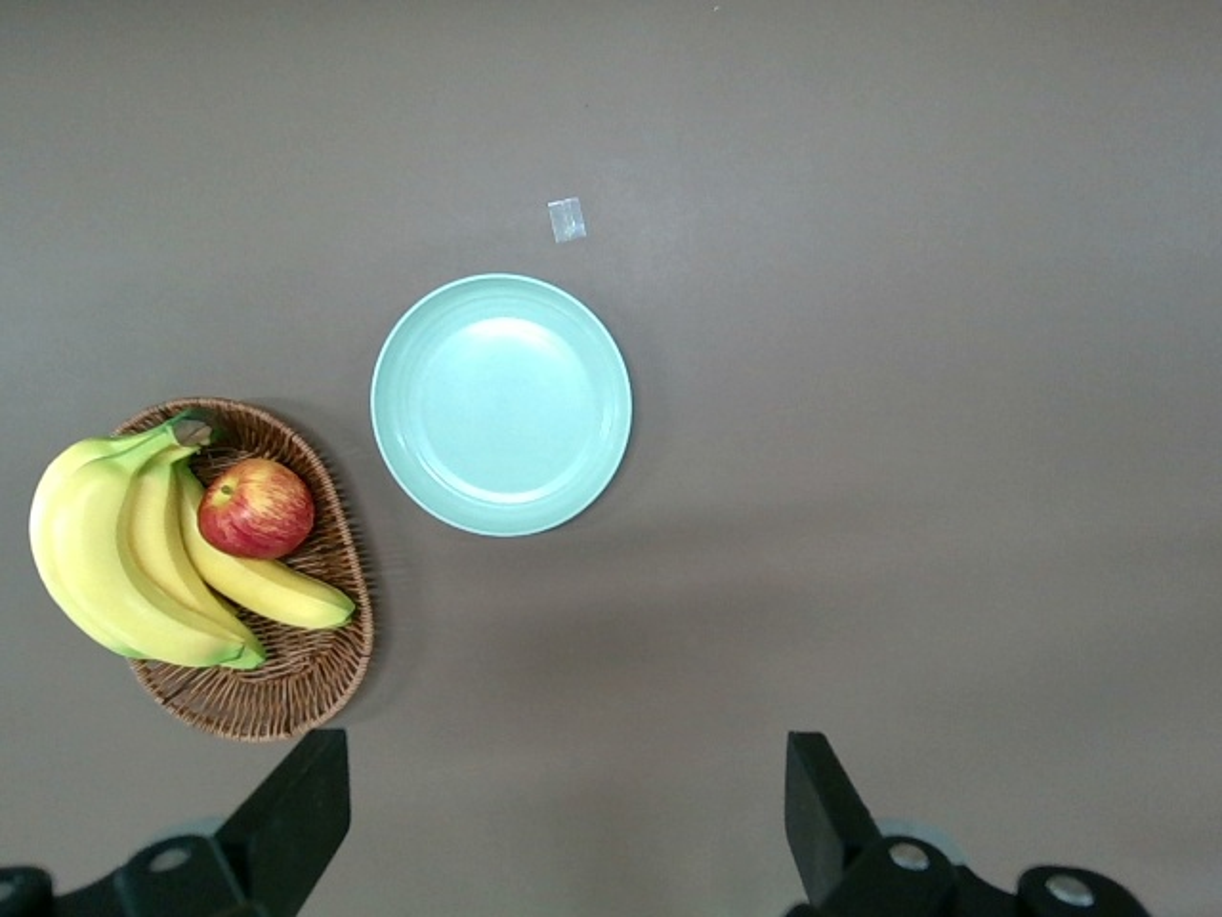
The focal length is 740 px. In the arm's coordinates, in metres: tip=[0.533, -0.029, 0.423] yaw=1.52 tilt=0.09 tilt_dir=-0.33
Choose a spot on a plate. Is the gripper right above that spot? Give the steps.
Plate: at (503, 392)
Spot straight below the gripper: (616, 456)
Offset right in the picture ≈ -0.088 m
Offset up in the picture ≈ 0.049 m
Picture right, in the arm's axes = (cos(yaw), sin(yaw)) = (cos(1.52), sin(1.52)) = (0.051, 0.999)
Picture up, in the arm's axes = (-sin(yaw), cos(yaw)) = (-0.999, 0.051)
Move = offset right × picture right + offset up × picture up = -0.088 × (0.051, 0.999) + 0.049 × (-0.999, 0.051) = (-0.053, -0.085) m
Goal = tip + move = (0.533, -0.029) + (-0.053, -0.085) = (0.480, -0.114) m
Distance to move = √((-0.053)² + (-0.085)²) = 0.100 m
Lined up (within 0.02 m)? 0.100 ≥ 0.02, so no
